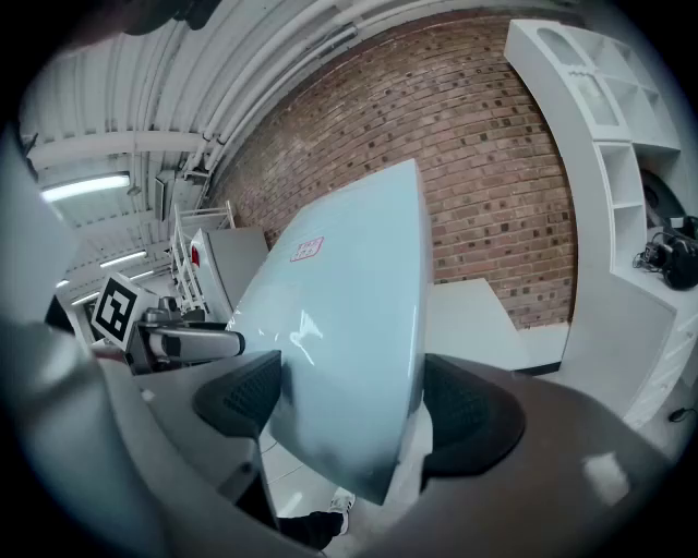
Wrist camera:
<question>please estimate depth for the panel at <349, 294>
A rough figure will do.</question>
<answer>about 10 centimetres</answer>
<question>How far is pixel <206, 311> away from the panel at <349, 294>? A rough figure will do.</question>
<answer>about 190 centimetres</answer>
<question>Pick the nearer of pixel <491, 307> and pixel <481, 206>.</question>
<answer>pixel <491, 307></answer>
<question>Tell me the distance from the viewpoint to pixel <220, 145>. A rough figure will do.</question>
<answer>about 115 centimetres</answer>
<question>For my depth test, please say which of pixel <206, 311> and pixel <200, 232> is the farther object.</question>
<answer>pixel <206, 311></answer>
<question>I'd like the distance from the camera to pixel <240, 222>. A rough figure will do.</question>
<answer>about 165 centimetres</answer>
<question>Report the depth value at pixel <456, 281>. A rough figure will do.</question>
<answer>about 81 centimetres</answer>
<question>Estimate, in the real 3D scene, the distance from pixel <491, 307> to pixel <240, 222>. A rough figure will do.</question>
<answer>about 224 centimetres</answer>
